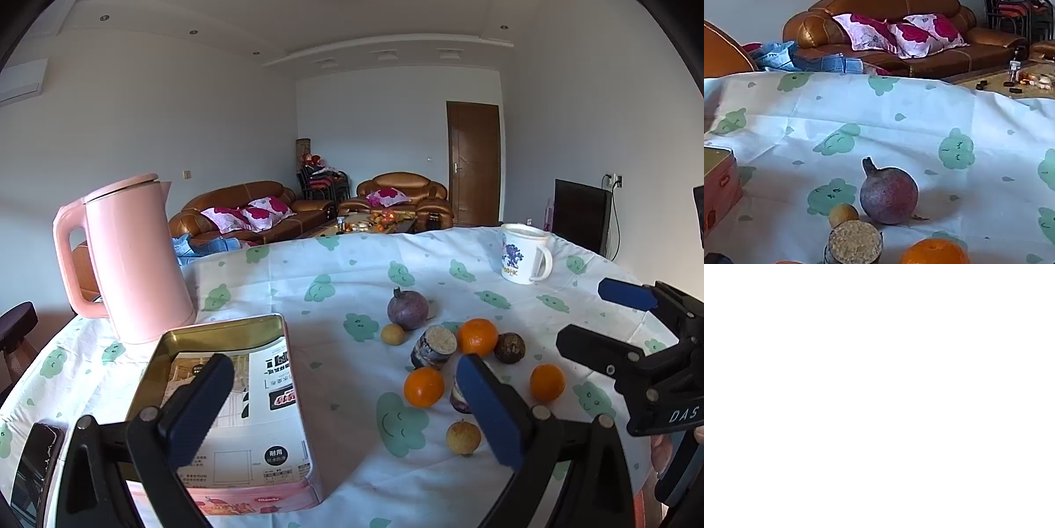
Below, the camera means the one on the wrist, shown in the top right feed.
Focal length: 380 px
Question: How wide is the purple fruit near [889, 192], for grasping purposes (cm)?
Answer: 5.0

